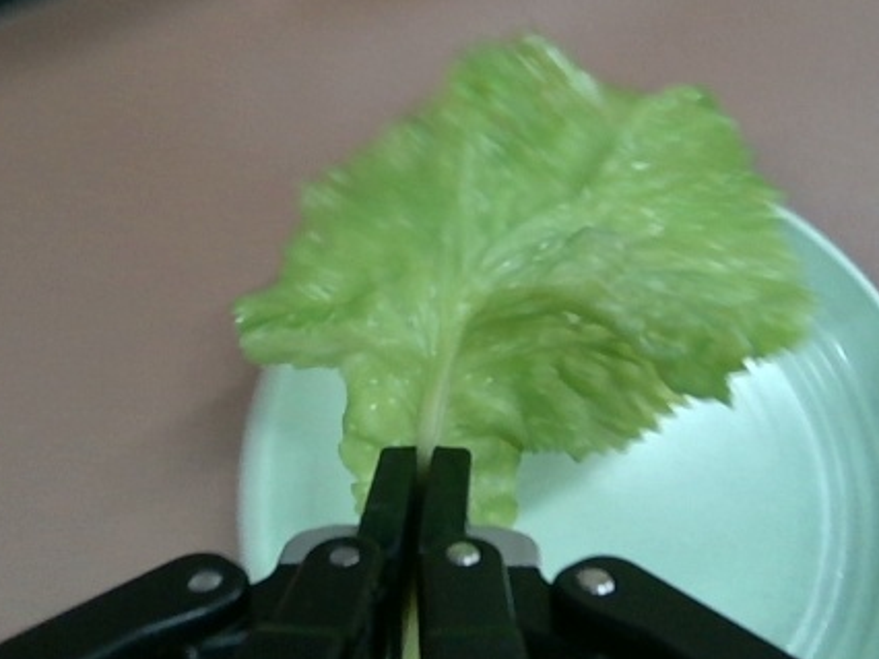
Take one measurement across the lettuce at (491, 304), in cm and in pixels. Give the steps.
Physical size ~ 11.5 cm
Edges: (345, 414), (734, 123)
Size in the image = sqrt((734 - 345)**2 + (414 - 123)**2) = 486 px
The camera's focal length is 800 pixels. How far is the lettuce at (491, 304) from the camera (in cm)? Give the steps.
Distance from the camera = focal length * physical size / size in the image = 800 * 11.5 / 486 = 18.9 cm
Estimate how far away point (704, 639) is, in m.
0.100
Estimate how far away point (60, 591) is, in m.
0.223
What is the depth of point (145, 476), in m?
0.236
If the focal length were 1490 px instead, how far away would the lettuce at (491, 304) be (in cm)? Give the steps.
Distance from the camera = focal length * physical size / size in the image = 1490 * 11.5 / 486 = 35.3 cm
